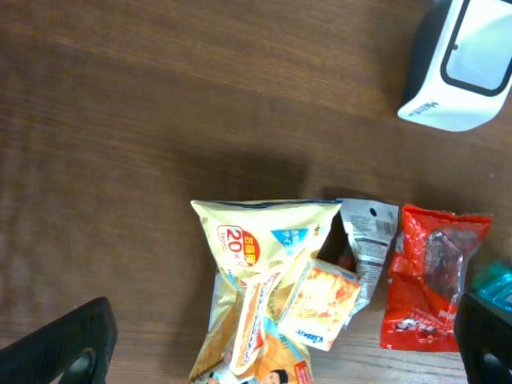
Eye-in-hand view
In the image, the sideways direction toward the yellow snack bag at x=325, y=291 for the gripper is right.
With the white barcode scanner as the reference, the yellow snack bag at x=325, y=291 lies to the left in the picture.
